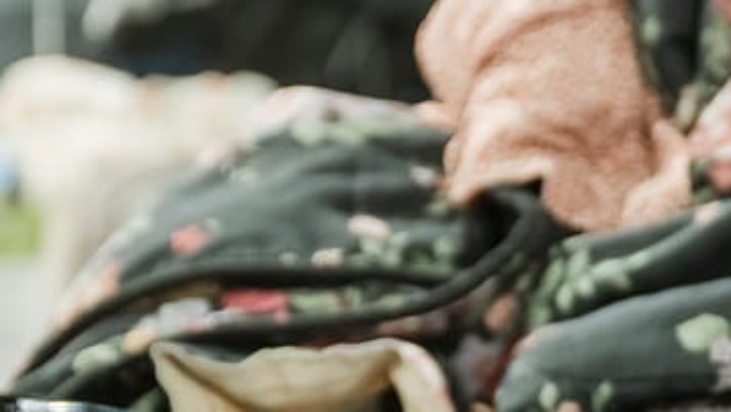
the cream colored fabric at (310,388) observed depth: 5 ft.
